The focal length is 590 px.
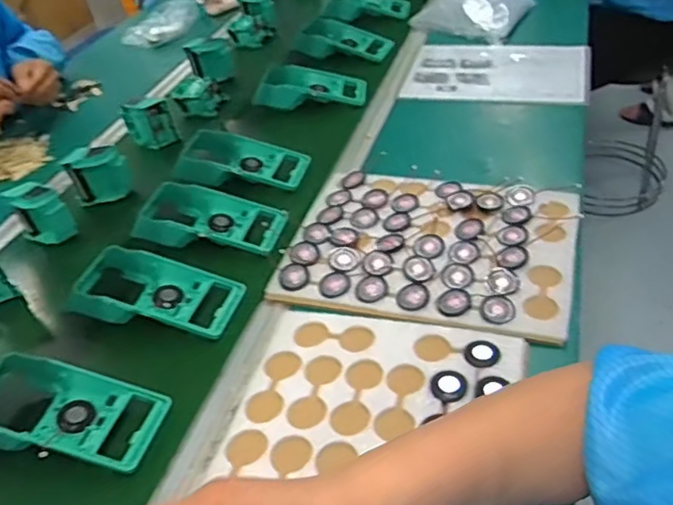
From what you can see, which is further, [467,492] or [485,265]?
[485,265]

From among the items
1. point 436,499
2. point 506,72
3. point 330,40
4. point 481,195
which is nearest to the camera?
point 436,499

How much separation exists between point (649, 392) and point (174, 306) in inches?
19.38

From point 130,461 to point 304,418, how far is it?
6.34 inches

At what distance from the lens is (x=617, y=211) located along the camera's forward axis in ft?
6.08

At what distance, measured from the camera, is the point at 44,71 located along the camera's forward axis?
3.637ft

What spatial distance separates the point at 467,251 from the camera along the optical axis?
66.4cm

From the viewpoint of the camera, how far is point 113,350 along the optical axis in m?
0.66

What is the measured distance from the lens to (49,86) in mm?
1129

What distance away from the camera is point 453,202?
2.422ft

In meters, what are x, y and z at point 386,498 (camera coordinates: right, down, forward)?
(0.027, 0.132, 0.312)

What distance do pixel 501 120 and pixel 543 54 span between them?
18.9cm

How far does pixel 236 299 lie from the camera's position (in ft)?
2.22

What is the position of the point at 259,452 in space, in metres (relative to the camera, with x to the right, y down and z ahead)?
(-0.064, 0.167, 0.494)

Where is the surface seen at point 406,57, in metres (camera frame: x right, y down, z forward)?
(0.133, -0.363, 1.125)

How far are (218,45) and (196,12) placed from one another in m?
0.37

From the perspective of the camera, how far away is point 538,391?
0.36 metres

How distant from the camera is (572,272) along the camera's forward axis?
61.4 centimetres

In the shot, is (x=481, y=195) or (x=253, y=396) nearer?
(x=253, y=396)

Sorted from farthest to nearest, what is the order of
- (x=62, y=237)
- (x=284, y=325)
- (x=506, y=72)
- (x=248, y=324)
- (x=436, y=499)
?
(x=506, y=72)
(x=62, y=237)
(x=248, y=324)
(x=284, y=325)
(x=436, y=499)

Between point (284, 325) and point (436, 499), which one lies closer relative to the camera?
point (436, 499)

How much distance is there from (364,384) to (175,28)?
1.13 meters

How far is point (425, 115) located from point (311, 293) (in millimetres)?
455
